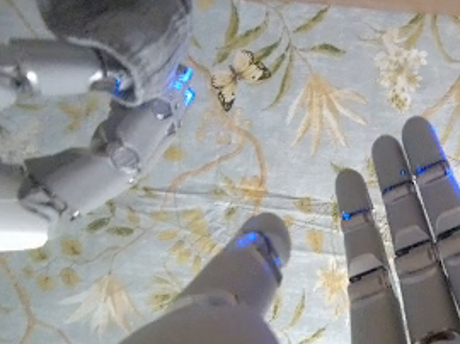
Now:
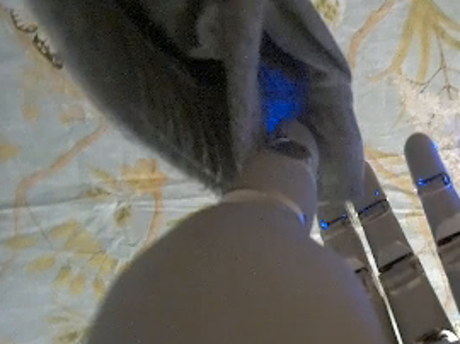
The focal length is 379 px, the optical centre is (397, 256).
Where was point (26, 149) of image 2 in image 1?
[189, 155]
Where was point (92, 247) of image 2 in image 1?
[203, 231]
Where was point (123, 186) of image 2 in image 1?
[238, 192]
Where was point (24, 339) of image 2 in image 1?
[134, 290]
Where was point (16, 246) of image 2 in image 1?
[157, 218]
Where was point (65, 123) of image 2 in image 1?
[218, 144]
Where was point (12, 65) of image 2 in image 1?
[201, 105]
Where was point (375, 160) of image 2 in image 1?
hidden
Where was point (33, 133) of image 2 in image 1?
[197, 147]
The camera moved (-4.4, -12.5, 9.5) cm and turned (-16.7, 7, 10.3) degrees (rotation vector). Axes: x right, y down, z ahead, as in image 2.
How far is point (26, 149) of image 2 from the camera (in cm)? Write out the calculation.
Match in image 1: (189, 155)
Lens distortion: small, but non-square pixels can throw off triangulation
Depth by eye ≈ 36.0 cm
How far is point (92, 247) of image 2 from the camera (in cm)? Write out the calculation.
Match in image 1: (203, 231)
Lens distortion: small
Without the rotation = (203, 231) rotated by (16.7, -7, -10.3) degrees = (116, 154)
Disparity in y = 154 - 247 = -93 px
Pixels from centre = 154 - 256 = -102 px
Depth = (focal length * move down - pixels from centre * move ahead) / disparity = (379 * (-12.5) - (-102) * 9.5) / (-93) = (-4737.5 - (-969)) / (-93) = -3768.5 / (-93) = 40.5 cm
